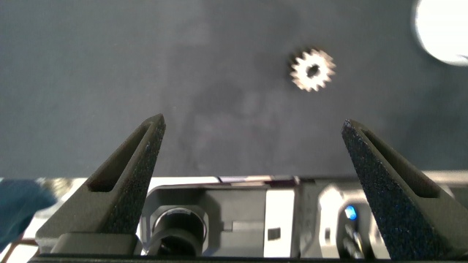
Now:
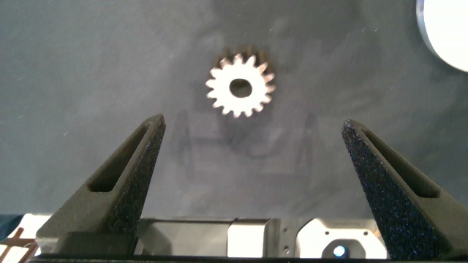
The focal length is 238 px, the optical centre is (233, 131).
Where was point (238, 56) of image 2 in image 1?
[316, 51]
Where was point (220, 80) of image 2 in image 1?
[302, 66]
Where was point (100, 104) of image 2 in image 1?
[208, 85]
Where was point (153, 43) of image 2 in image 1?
[256, 43]
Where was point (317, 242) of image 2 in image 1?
[333, 203]
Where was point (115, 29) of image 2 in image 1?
[234, 34]
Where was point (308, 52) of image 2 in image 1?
[351, 50]
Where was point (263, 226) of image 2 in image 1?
[292, 190]
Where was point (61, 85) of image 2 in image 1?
[185, 71]
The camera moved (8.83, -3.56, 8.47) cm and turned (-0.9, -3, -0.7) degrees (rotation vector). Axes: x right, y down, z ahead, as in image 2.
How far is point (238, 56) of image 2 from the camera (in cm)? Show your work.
Same point in image 1: (316, 51)
Lens distortion: small
Without the rotation = (316, 51) rotated by (0.9, 3, 0.7) degrees = (332, 46)
Shift in x = 332 - 238 = 94 px
Pixels from centre = 332 - 233 = 99 px
Depth = (focal length * move right - pixels from centre * move ahead) / shift = (238 * 8.83 - 99 * 8.47) / 94 = (2101.54 - 838.53) / 94 = 1263.01 / 94 = 13.4 cm
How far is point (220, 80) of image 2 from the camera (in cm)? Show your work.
Same point in image 1: (302, 66)
Lens distortion: small
Without the rotation = (302, 66) rotated by (0.9, 3, 0.7) degrees = (317, 62)
Shift in x = 317 - 220 = 97 px
Pixels from centre = 317 - 233 = 84 px
Depth = (focal length * move right - pixels from centre * move ahead) / shift = (238 * 8.83 - 84 * 8.47) / 97 = (2101.54 - 711.48) / 97 = 1390.06 / 97 = 14.3 cm
